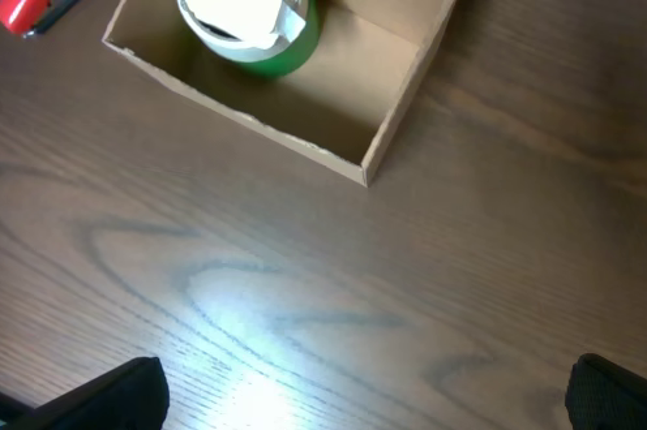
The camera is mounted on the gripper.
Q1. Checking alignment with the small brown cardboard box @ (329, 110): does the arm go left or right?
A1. left

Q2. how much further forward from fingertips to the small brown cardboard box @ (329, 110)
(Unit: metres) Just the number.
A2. 0.304

